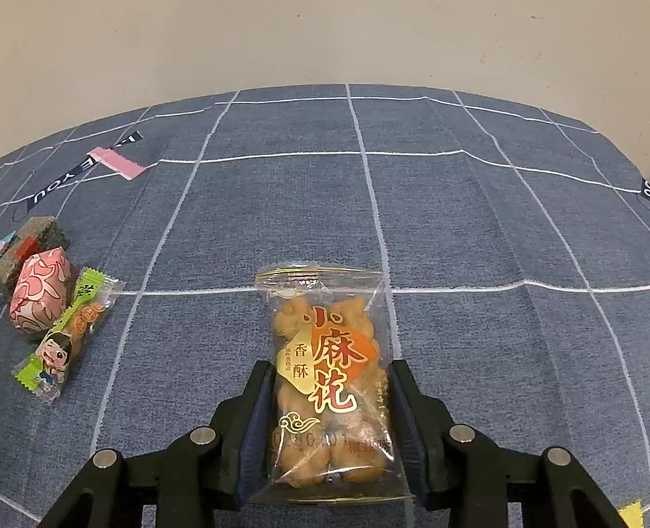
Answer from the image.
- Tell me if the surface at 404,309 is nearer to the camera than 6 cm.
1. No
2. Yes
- 1.
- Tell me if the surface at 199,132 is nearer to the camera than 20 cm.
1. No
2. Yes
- 1.
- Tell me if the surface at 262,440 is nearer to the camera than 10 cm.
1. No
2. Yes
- 2.
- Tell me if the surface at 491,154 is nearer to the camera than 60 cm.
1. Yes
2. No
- 1.
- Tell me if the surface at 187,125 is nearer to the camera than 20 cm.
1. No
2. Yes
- 1.
